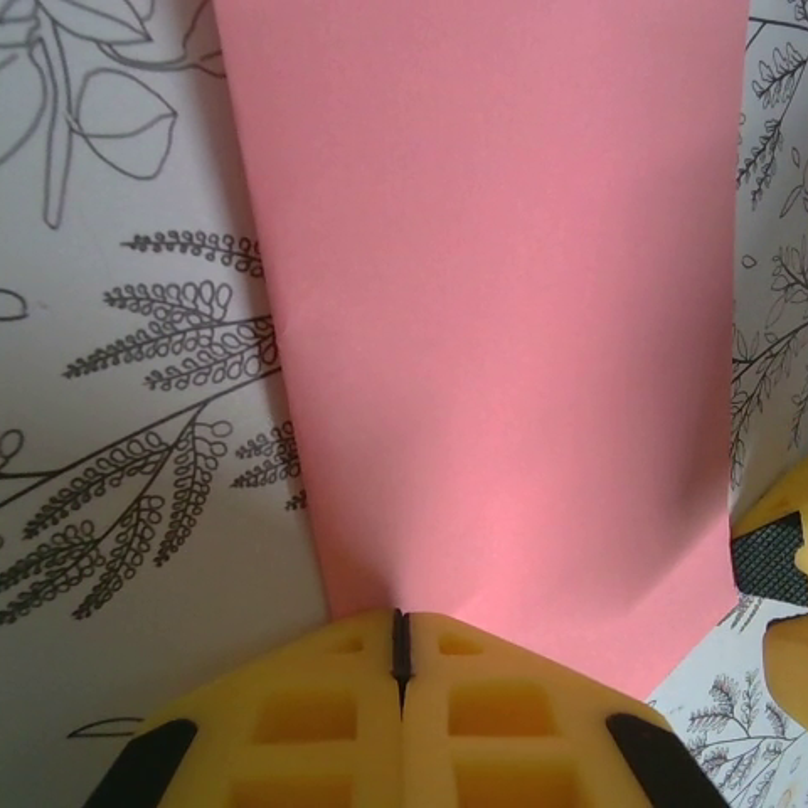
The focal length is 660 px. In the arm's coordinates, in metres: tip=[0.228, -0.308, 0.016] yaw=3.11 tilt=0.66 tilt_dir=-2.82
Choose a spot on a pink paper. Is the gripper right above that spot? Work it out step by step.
Pink paper: at (492, 184)
Spot straight below the gripper: (392, 638)
Offset right in the picture ≈ 0.015 m
Offset up in the picture ≈ 0.064 m
Picture right, in the arm's axes = (cos(yaw), sin(yaw)) = (cos(3.11), sin(3.11)) = (-1.000, 0.032)
Picture up, in the arm's axes = (-sin(yaw), cos(yaw)) = (-0.032, -1.000)
Move = offset right · picture right + offset up · picture up = 0.015 · (-1.000, 0.032) + 0.064 · (-0.032, -1.000) = (-0.017, -0.064) m
Goal = tip + move = (0.228, -0.308) + (-0.017, -0.064) = (0.211, -0.372) m
Length of the move = √((-0.017)² + (-0.064)²) = 0.066 m
Lined up (within 0.02 m)? 0.066 ≥ 0.02, so no
